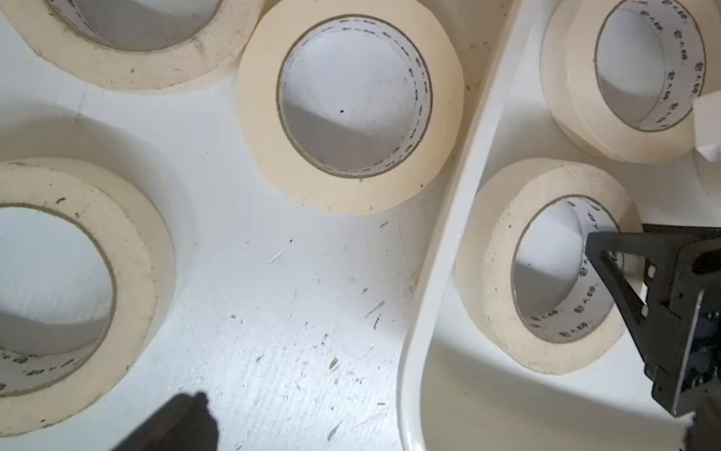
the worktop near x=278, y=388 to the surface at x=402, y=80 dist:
18.1 centimetres
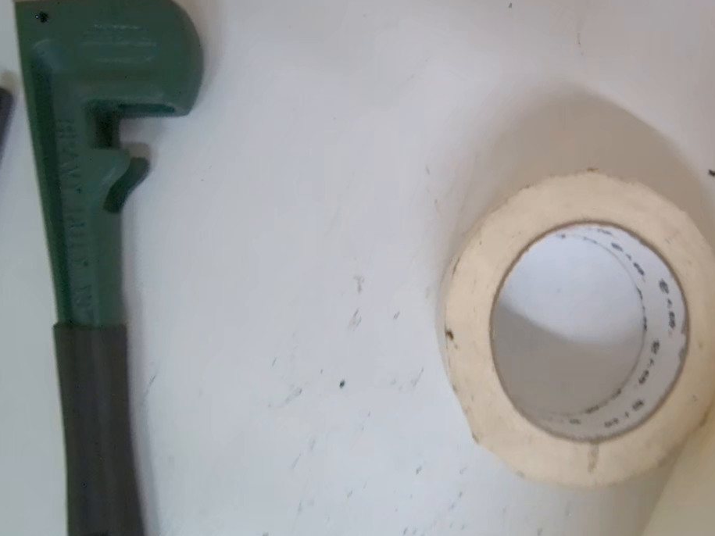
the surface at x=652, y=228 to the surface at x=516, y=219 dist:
5.4 centimetres
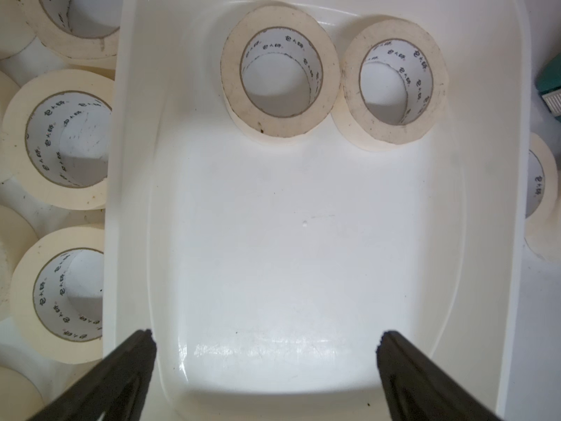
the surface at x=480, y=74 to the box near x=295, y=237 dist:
23.8 centimetres
